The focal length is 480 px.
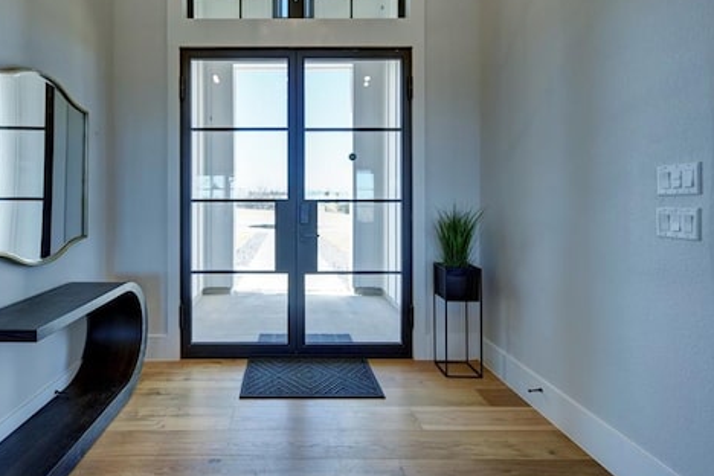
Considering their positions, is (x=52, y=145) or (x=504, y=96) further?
(x=504, y=96)

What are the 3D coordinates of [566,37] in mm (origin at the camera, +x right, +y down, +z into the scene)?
(1124, -1089, 2670)

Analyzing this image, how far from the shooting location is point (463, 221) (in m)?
3.73

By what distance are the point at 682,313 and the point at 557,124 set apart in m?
1.22

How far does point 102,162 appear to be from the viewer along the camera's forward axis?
11.3ft

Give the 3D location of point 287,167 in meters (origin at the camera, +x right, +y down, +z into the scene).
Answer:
(-0.56, -0.57, 3.78)

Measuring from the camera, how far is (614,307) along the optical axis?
2395 millimetres

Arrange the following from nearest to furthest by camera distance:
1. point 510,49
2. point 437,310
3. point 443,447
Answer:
point 443,447 → point 510,49 → point 437,310

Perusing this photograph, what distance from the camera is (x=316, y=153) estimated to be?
12.5 ft

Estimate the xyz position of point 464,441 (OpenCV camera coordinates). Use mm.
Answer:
(549, 1056, 2671)

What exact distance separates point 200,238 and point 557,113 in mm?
2660

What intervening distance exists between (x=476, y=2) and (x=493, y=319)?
8.10 ft

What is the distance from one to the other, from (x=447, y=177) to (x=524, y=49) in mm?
1107

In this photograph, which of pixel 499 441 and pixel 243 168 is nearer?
pixel 499 441

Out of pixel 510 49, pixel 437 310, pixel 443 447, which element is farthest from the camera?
pixel 437 310

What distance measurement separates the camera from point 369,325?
13.1 feet

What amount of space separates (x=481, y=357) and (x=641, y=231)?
181cm

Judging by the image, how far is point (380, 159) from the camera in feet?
12.7

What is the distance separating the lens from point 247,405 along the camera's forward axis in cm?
299

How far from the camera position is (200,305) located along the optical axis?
3.82 m

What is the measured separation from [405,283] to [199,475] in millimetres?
2163

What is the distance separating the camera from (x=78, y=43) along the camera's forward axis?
117 inches

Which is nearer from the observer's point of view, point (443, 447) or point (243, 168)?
point (443, 447)
